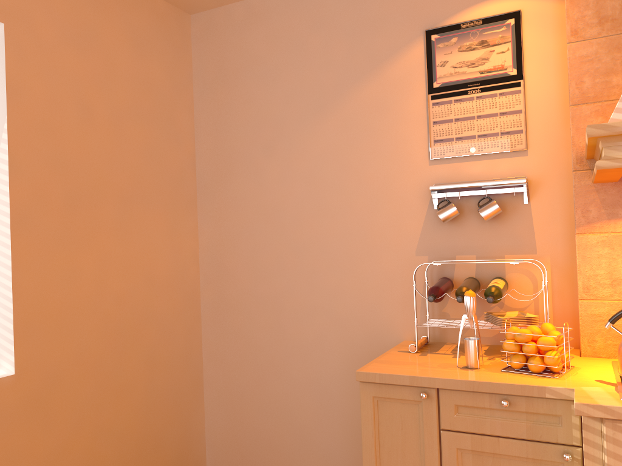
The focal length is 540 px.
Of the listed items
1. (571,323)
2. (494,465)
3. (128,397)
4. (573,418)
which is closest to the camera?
(573,418)

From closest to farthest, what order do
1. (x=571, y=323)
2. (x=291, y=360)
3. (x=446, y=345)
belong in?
(x=571, y=323)
(x=446, y=345)
(x=291, y=360)

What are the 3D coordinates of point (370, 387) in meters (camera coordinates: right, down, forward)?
(0.22, 0.57, 2.00)

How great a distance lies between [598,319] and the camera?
2.06 m

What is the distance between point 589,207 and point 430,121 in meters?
0.79

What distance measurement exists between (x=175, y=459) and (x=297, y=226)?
1.39 m

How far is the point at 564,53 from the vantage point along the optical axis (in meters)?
2.24

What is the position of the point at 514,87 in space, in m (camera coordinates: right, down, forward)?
(0.88, -0.63, 2.33)

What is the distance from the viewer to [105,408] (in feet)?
8.05

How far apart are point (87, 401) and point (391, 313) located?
1.43 metres

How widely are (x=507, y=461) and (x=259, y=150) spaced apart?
6.21 feet

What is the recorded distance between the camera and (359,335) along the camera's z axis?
105 inches

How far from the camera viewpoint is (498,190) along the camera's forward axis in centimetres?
233

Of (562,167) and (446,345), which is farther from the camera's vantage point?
(446,345)

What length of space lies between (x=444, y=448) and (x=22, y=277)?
5.62 feet

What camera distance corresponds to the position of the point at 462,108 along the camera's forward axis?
7.96 ft

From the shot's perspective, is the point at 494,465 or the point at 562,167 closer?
the point at 494,465

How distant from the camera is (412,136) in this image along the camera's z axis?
8.31 ft

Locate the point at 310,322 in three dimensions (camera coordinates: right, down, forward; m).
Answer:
(0.00, 0.46, 2.78)

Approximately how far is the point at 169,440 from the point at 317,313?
3.36 feet

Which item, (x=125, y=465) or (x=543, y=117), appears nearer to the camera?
(x=543, y=117)

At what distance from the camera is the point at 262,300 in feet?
9.54

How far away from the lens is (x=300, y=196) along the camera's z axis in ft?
9.19
